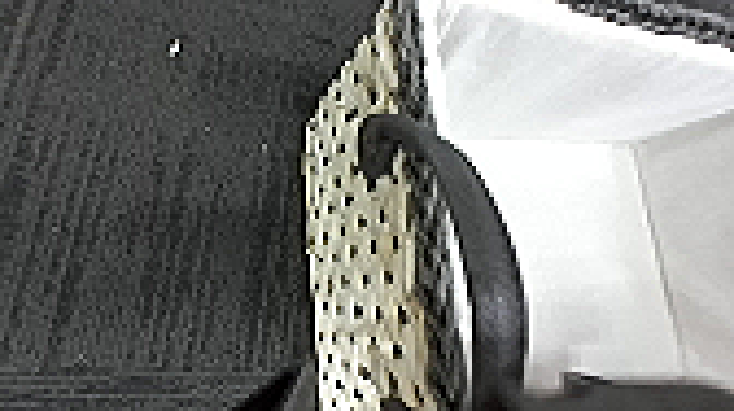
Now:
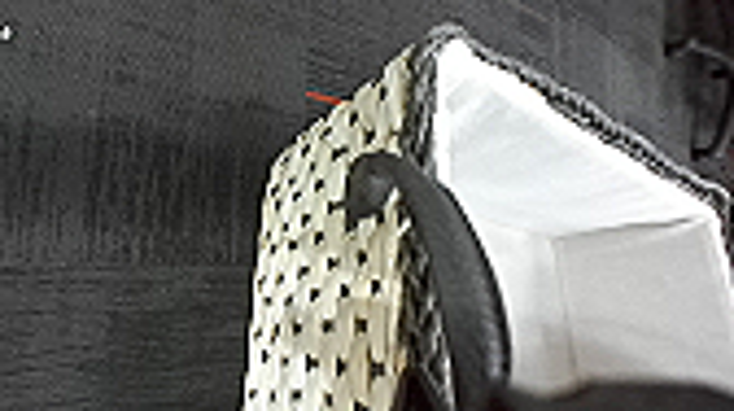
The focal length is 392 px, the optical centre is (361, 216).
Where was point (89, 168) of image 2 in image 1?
[255, 225]
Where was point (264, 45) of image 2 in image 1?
hidden
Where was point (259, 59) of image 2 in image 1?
hidden
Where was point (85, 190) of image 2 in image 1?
[248, 257]
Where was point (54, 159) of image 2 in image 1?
[213, 212]
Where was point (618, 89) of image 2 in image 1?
out of view
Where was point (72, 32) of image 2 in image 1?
[248, 49]
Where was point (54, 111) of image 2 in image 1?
[219, 147]
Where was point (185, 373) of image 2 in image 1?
out of view
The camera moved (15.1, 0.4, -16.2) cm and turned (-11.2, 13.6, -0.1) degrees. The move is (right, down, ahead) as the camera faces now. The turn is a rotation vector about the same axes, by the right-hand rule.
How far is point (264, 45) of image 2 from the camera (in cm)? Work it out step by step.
Same point in image 1: hidden, so can't triangulate
Estimated depth ≈ 54.4 cm
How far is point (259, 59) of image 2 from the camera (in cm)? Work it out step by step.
Same point in image 1: hidden, so can't triangulate
Estimated depth ≈ 54.0 cm
